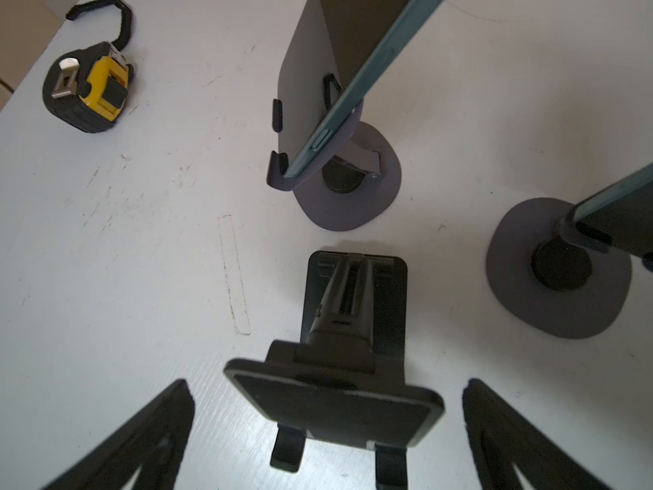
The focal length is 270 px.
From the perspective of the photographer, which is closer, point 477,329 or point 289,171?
point 289,171

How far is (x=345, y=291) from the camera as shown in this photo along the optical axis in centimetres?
14.3

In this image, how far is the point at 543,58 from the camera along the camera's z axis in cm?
20.6

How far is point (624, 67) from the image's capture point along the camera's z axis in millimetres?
196

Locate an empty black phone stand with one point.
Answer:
(350, 305)

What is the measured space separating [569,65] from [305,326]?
268 millimetres

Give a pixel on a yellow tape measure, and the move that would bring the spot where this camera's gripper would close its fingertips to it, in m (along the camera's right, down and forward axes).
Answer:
(90,87), offset (-0.199, -0.173, 0.134)

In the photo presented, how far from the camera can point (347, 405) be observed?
8.9cm

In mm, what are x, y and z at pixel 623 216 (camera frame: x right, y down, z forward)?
(123, -11, 112)

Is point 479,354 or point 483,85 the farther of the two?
point 483,85

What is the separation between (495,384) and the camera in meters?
0.18

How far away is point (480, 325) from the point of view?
18.3 cm

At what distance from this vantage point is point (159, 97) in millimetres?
256

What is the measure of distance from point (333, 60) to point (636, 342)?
9.14 inches

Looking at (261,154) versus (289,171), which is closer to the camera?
(289,171)

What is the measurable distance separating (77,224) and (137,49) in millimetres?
172

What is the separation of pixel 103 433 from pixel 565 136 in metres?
0.40

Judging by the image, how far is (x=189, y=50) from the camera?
0.855ft

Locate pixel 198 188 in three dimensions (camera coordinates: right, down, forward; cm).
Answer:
(-10.8, -4.5, 23.2)
